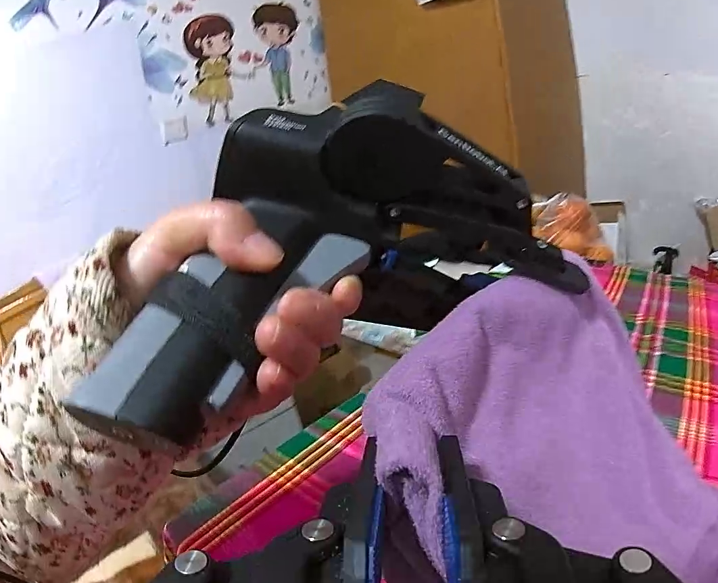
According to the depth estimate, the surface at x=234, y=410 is 12.4 centimeters from the camera.
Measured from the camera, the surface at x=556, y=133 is 121.9 centimeters away.
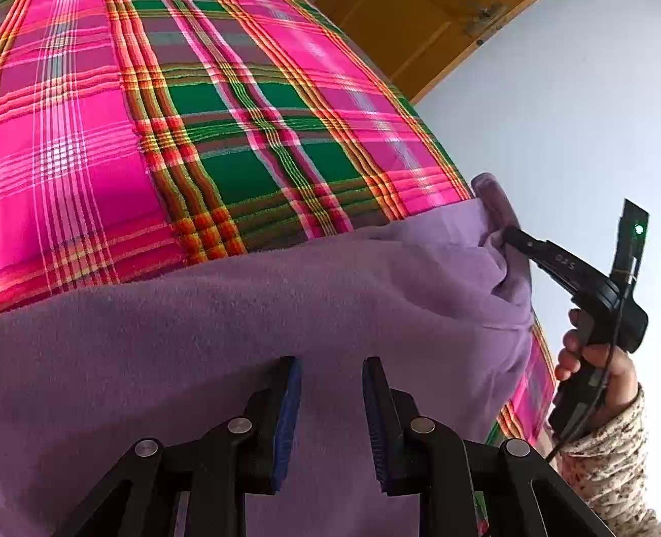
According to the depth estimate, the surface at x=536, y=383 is 26.2 centimeters from the camera.
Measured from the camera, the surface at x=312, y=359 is 12.4 centimeters away.
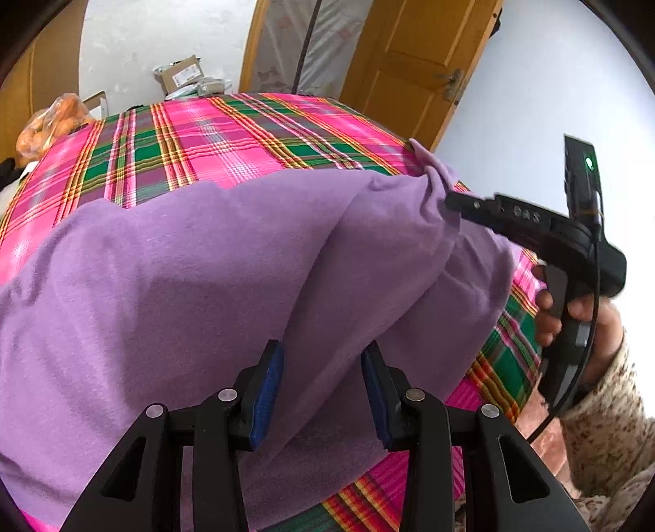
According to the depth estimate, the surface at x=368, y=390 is 9.6 centimeters from the camera.
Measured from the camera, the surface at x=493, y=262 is 24.9 centimeters away.
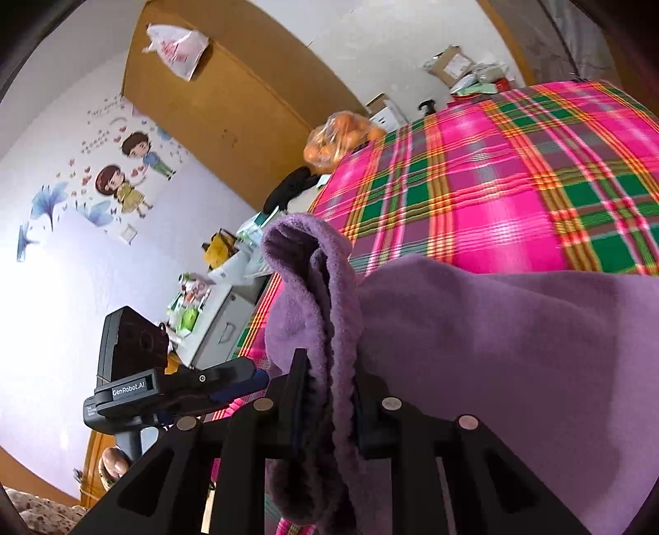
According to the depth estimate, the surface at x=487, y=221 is 20.6 centimeters from the camera.
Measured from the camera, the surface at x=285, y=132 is 98.0 centimeters away.
